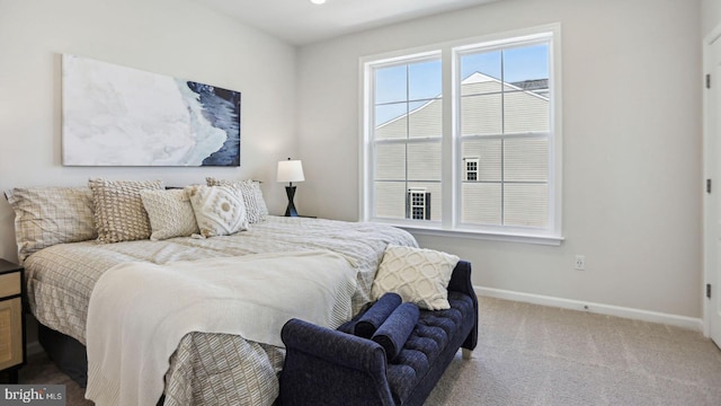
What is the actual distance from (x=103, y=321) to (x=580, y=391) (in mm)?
2348

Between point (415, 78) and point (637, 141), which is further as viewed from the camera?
point (415, 78)

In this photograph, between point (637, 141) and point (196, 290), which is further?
point (637, 141)

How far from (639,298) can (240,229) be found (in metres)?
3.18

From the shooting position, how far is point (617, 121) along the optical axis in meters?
3.07

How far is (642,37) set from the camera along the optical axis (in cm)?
297

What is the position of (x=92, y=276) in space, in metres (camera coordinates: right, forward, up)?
(-1.25, 1.79, -0.35)

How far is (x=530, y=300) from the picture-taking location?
3455mm

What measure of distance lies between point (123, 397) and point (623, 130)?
143 inches

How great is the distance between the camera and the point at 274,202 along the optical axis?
446 centimetres

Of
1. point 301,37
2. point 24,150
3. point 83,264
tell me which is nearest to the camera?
point 83,264

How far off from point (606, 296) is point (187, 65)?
4106 millimetres

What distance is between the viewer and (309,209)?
15.4 feet

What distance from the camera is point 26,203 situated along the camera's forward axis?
2289mm

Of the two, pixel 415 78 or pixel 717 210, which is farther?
pixel 415 78

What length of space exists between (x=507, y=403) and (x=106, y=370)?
6.07 feet

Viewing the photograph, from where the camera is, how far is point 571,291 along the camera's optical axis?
3.30 m

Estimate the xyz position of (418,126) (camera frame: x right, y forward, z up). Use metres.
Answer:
(0.61, 4.04, 0.80)

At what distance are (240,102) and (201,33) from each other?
2.30 ft

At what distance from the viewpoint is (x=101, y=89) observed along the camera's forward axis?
279 cm

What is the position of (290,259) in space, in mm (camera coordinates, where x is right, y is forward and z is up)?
(-350, 1900, -283)

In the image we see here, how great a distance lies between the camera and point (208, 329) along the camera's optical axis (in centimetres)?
129

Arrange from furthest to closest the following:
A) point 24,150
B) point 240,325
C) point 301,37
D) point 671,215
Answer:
1. point 301,37
2. point 671,215
3. point 24,150
4. point 240,325
